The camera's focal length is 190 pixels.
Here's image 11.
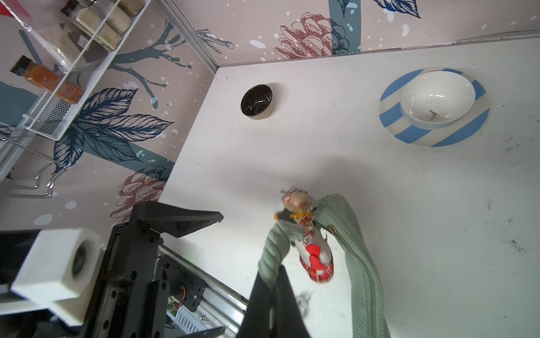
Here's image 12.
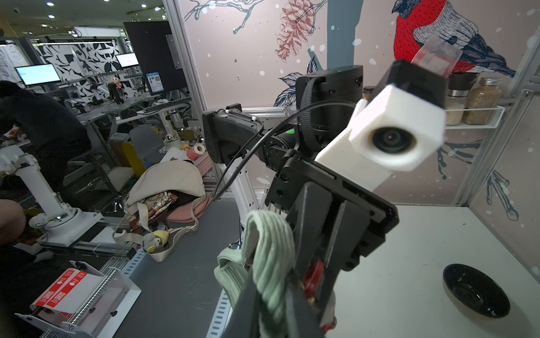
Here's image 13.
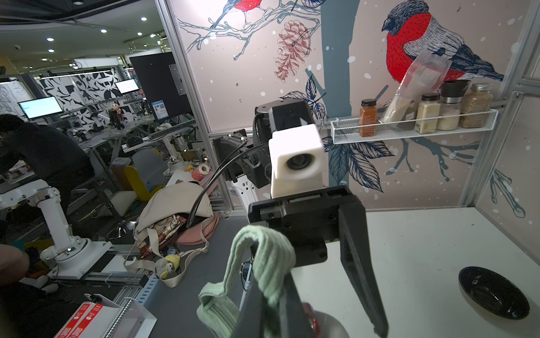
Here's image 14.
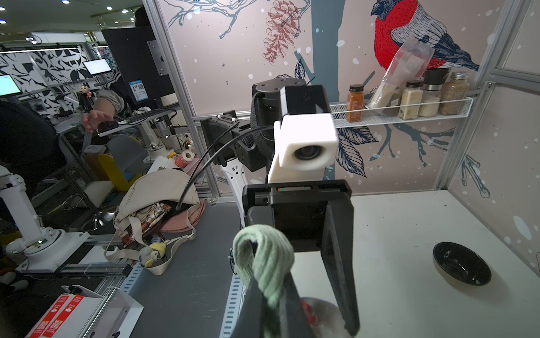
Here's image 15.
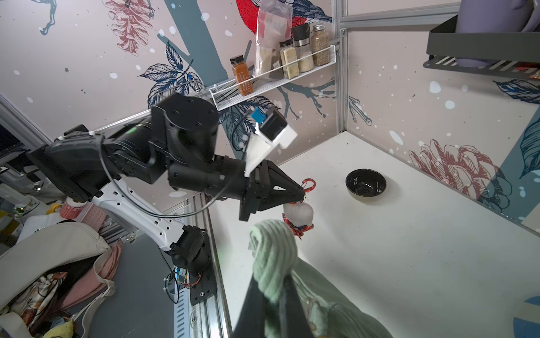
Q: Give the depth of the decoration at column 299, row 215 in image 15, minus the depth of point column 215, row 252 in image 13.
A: -420 millimeters
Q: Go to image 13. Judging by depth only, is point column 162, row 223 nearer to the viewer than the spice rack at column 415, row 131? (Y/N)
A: N
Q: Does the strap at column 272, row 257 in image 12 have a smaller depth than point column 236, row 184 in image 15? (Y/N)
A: Y
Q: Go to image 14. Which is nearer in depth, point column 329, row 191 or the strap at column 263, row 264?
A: The strap at column 263, row 264
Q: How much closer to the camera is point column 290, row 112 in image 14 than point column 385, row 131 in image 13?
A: 496 millimeters
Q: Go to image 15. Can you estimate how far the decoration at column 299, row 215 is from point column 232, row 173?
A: Approximately 139 millimeters
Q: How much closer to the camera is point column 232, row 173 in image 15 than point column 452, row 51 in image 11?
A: 199 millimeters
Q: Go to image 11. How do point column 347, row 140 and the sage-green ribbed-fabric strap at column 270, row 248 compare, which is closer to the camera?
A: The sage-green ribbed-fabric strap at column 270, row 248
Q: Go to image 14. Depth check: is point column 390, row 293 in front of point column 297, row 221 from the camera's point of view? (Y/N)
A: N
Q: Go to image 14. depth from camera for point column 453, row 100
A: Approximately 575 millimeters
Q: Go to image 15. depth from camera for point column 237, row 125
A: Approximately 773 millimeters
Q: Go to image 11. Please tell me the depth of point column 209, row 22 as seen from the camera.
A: Approximately 723 millimeters
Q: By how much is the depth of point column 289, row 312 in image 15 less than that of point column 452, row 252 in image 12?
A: 520 millimeters
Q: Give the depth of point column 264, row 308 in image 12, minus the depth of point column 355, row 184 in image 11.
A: -386 millimeters
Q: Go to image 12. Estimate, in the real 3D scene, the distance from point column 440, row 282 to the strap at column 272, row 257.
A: Approximately 694 millimeters
